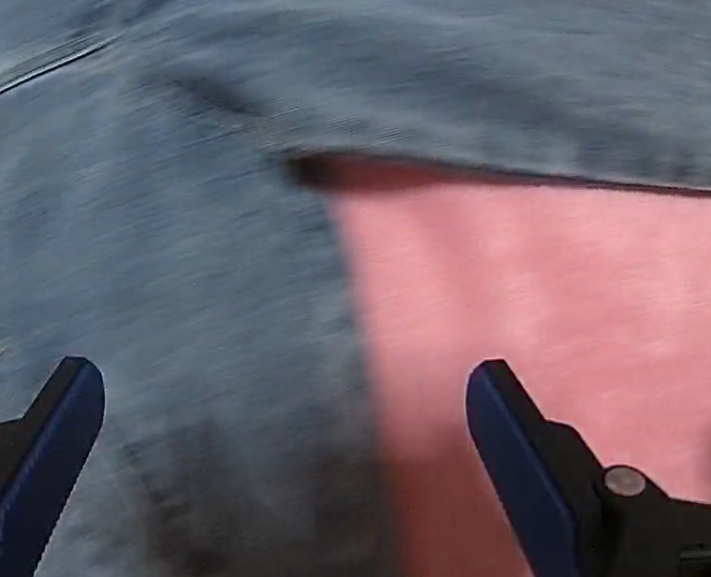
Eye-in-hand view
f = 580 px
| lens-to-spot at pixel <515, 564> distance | 0.222 m |
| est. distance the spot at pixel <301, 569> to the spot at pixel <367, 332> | 0.102 m |
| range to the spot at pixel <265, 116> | 0.224 m |
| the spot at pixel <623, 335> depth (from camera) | 0.231 m |
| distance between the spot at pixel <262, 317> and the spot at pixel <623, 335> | 0.153 m |
